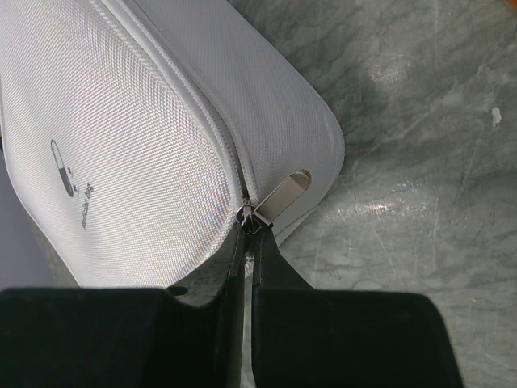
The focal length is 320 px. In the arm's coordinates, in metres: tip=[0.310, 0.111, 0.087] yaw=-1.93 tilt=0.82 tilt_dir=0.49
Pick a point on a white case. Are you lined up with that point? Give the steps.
White case: pixel (153, 113)
Spot straight below the gripper: (288, 212)
Gap right in the picture: about -0.035 m
Gap up in the picture: about 0.053 m
Picture right, in the arm's axes = (cos(yaw), sin(yaw)) = (cos(-1.93), sin(-1.93)) = (-0.352, -0.936)
Picture up, in the arm's axes = (-sin(yaw), cos(yaw)) = (0.936, -0.352)
Move = gap right * picture right + gap up * picture up = -0.035 * (-0.352, -0.936) + 0.053 * (0.936, -0.352) = (0.062, 0.014) m
New position = tip + move = (0.310, 0.111) + (0.062, 0.014) = (0.372, 0.125) m
Distance to move = sqrt(0.062^2 + 0.014^2) = 0.064 m
Lined up (within 0.02 m)? 0.064 >= 0.02, so no
